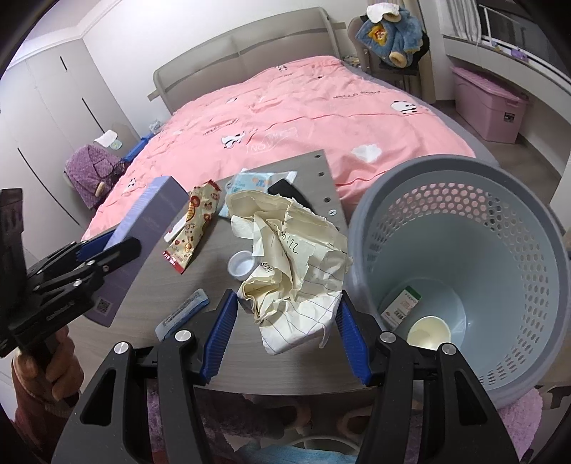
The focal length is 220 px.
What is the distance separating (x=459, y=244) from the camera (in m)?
0.26

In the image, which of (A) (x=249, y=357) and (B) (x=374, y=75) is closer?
(A) (x=249, y=357)

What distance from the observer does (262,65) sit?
160.0 centimetres

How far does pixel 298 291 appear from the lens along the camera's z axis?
0.11 meters

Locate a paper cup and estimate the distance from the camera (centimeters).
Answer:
[428,333], 24.1 centimeters

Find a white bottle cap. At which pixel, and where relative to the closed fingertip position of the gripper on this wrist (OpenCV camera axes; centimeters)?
(242,266), offset (-4.6, -0.8, 9.5)

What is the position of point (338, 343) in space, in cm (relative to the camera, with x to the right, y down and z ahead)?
(4.1, 8.2, 15.5)

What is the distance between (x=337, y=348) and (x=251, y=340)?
0.07m

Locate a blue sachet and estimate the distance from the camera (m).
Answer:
(183, 312), 0.213 m

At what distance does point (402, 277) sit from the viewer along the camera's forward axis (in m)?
0.34

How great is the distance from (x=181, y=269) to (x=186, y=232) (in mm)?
48

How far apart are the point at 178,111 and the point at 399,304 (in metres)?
2.23

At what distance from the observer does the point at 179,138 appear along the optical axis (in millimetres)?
955

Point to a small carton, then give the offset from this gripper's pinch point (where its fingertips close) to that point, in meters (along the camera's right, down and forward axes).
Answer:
[401, 303], offset (0.200, 0.076, 0.203)

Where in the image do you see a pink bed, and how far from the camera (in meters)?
(303, 114), 0.521 meters

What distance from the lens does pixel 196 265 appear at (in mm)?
253

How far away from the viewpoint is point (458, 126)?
0.47 m

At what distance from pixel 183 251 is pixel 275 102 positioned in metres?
0.80

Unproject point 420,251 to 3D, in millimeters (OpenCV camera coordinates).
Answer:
(214, 20, 300)

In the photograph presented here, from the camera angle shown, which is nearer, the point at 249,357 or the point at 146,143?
the point at 249,357

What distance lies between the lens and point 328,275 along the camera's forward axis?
0.349 feet

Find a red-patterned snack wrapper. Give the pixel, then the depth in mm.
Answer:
(192,228), 259 mm

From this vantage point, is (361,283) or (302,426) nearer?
(361,283)
